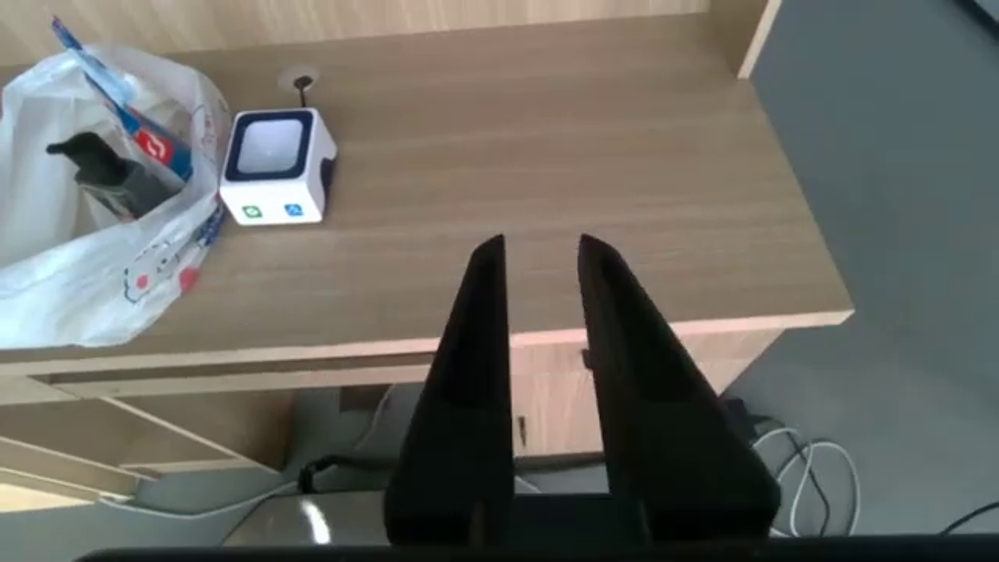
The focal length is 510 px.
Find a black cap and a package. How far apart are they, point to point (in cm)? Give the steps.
Black cap: at (85, 149), depth ≈ 44.6 cm
Package: at (95, 270), depth ≈ 44.7 cm
Difference across the image ≈ 10.8 cm
Depth difference = 44.7 - 44.6 = 0.1 cm
Straight-line distance = √(difference across the image² + depth difference²) = √(10.8² + 0.1²) = 10.8 cm
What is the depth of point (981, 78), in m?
1.715
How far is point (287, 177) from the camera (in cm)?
51.7
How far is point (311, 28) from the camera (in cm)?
68.8
